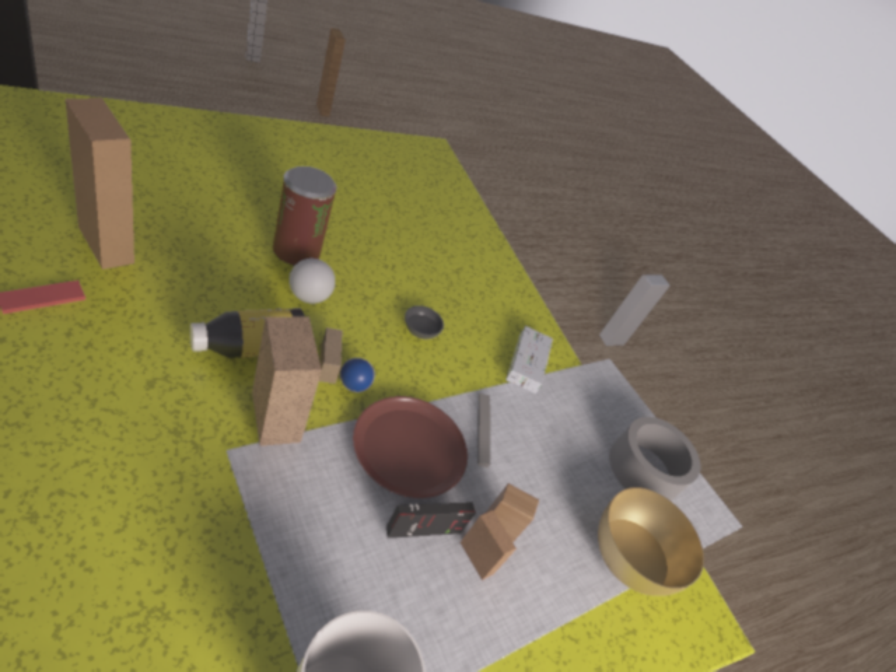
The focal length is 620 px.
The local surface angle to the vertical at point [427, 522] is 0 deg.
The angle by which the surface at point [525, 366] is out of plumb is 90 deg.
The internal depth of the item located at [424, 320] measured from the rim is 11mm.
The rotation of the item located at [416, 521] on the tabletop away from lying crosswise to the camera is 13 deg.
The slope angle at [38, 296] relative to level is 1 deg.
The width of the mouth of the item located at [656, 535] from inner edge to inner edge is 112mm.
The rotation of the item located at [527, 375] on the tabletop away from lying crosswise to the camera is 73 deg.
